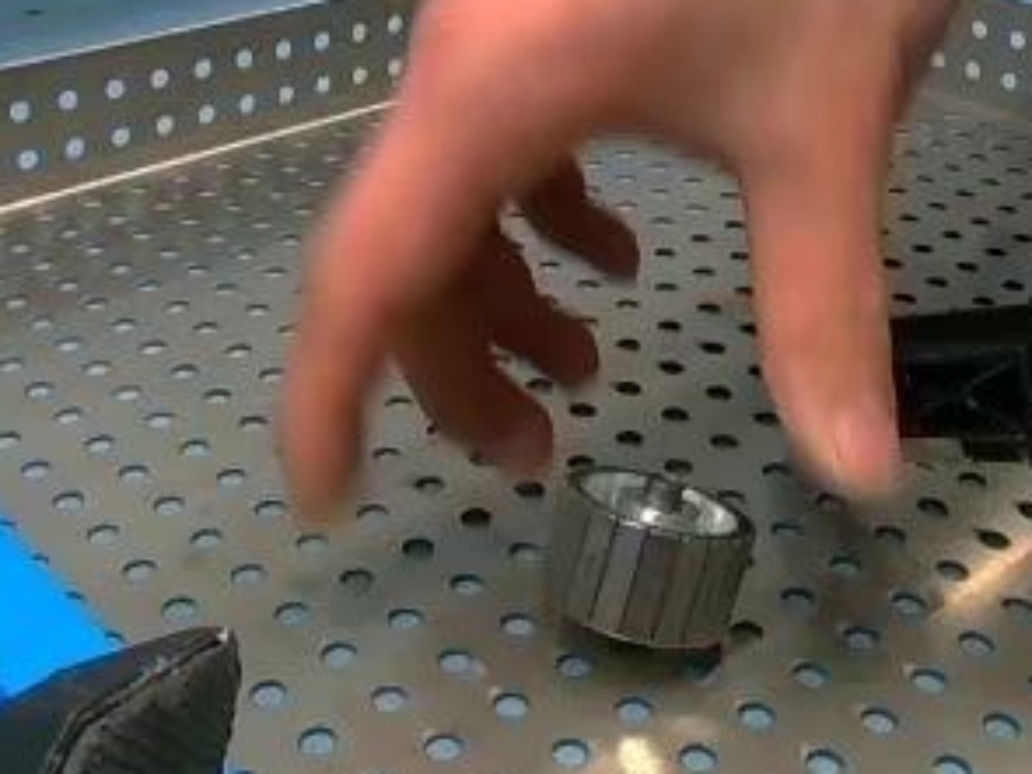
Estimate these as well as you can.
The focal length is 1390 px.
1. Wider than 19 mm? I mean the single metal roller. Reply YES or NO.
YES.
